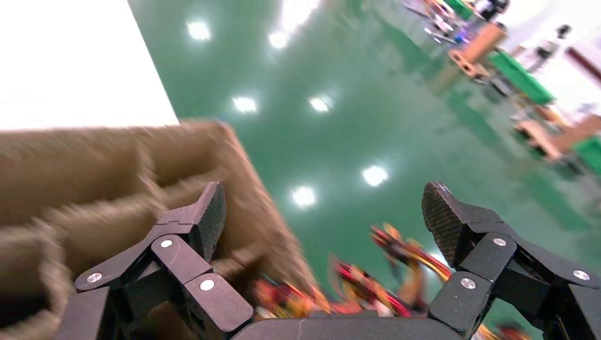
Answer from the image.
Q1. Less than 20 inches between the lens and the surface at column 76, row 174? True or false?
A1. True

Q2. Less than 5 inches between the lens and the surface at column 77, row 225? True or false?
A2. False

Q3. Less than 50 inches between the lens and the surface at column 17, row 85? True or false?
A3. True

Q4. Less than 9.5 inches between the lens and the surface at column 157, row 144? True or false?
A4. False

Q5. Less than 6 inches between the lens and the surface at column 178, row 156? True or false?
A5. False

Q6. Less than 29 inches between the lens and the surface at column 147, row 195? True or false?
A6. True

